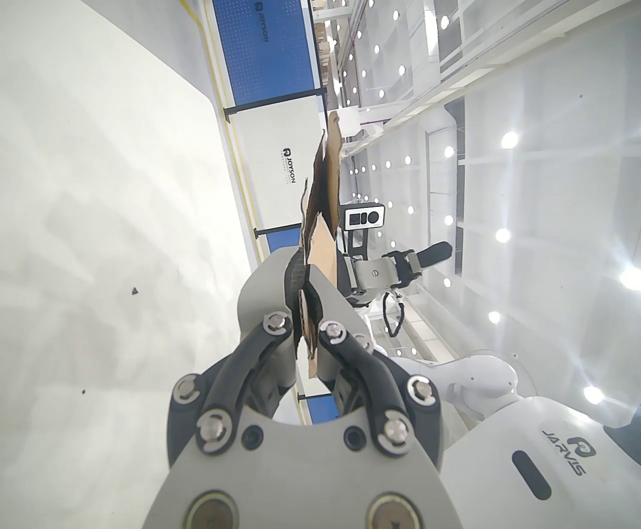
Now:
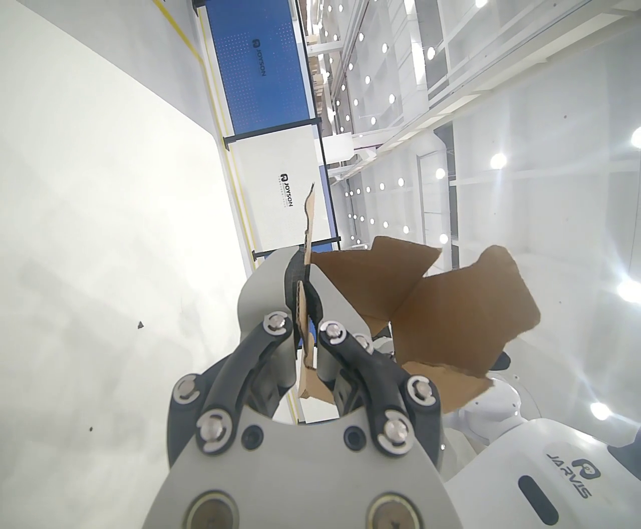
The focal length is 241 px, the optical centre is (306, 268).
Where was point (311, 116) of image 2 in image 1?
[316, 86]
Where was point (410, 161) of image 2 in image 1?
[418, 138]
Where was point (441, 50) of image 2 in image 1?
[456, 19]
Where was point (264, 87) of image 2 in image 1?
[266, 55]
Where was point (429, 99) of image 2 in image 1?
[441, 72]
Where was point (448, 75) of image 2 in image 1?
[462, 47]
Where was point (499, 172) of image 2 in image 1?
[510, 152]
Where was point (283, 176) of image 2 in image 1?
[286, 151]
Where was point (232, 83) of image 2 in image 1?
[233, 50]
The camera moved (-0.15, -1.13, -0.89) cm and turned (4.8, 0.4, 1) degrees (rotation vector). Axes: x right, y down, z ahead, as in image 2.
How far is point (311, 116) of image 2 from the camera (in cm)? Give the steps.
In image 1: (316, 86)
Lens distortion: too large to triangulate
Depth by eye ≈ 276.9 cm
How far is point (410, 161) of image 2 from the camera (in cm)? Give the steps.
In image 1: (418, 138)
Lens distortion: small
Corrected for the turn = (418, 138) rotated by (-4.8, -0.4, -1) degrees = (409, 162)
Parallax in x = 409 − 410 = -1 px, too small to triangulate
Depth by eye ≈ 556.8 cm
